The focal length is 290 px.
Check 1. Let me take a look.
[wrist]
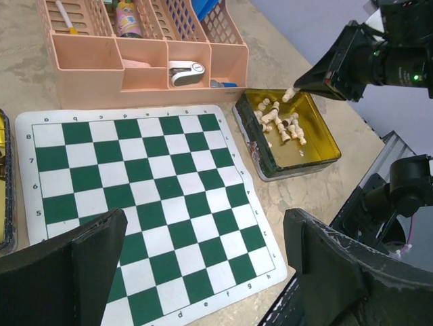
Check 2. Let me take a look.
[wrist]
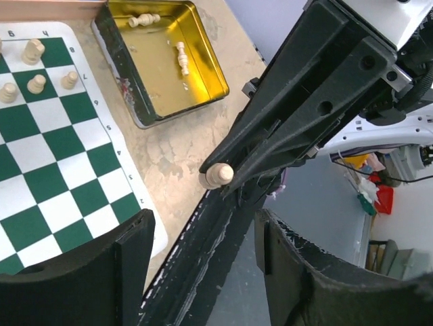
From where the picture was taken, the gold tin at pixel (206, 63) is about 52.0cm away.
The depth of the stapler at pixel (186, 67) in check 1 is 51.5cm.
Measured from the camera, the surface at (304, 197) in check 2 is 69.2cm away.
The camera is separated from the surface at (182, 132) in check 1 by 50.6cm.
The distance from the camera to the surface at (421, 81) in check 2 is 24.7cm.
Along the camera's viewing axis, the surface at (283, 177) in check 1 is 54.7cm out.
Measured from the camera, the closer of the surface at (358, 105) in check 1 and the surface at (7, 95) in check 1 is the surface at (7, 95) in check 1.
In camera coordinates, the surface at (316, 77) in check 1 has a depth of 45.9cm.
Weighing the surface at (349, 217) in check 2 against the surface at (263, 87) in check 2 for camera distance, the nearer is the surface at (263, 87) in check 2.
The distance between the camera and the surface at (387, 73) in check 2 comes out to 17.3cm.
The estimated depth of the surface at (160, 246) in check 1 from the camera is 40.1cm.
